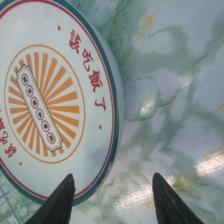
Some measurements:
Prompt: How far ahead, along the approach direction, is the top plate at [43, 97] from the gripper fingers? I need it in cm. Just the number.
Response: 5.5

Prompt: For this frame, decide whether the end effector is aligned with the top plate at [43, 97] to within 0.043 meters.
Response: no

